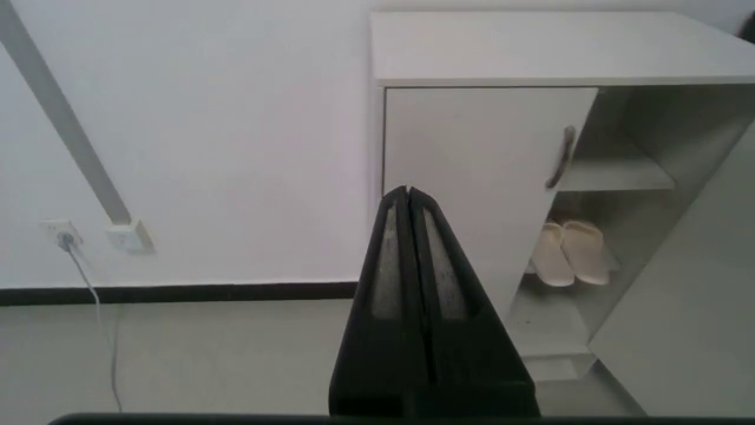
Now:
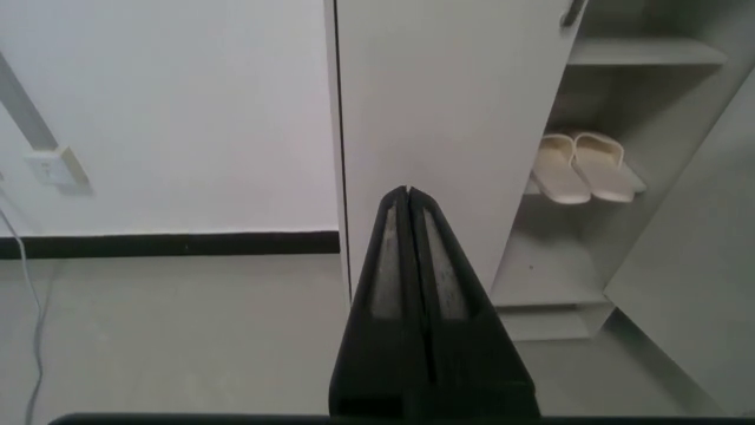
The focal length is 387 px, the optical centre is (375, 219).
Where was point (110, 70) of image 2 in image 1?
[182, 167]
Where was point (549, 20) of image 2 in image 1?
[538, 186]
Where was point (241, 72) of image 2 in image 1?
[288, 167]
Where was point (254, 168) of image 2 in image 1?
[294, 235]
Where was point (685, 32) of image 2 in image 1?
[650, 154]
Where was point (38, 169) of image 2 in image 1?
[116, 239]
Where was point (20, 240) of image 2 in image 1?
[93, 289]
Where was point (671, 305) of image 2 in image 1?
[640, 363]
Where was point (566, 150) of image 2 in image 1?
[557, 234]
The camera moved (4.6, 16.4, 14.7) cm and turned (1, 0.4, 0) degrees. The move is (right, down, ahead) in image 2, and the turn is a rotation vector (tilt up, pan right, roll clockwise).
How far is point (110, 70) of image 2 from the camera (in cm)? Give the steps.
Match in image 1: (182, 167)
Lens distortion: small
Corrected for the turn = (182, 167) rotated by (-1, -0.4, 0) degrees = (179, 174)
Parallax in y = 174 - 70 = 104 px
Pixels from centre = 174 - 219 = -45 px
Depth = (focal length * move down - pixels from centre * move ahead) / parallax = (387 * 16.4 - (-45) * 14.7) / 104 = (6346.8 - (-661.5)) / 104 = 7008.3 / 104 = 67.4 cm
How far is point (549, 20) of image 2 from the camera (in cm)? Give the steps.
Match in image 1: (538, 186)
Lens distortion: small
Corrected for the turn = (538, 186) rotated by (-1, -0.4, 0) degrees = (535, 193)
Parallax in y = 193 - 20 = 173 px
Pixels from centre = 193 - 219 = -26 px
Depth = (focal length * move down - pixels from centre * move ahead) / parallax = (387 * 16.4 - (-26) * 14.7) / 173 = (6346.8 - (-382.2)) / 173 = 6729 / 173 = 38.9 cm
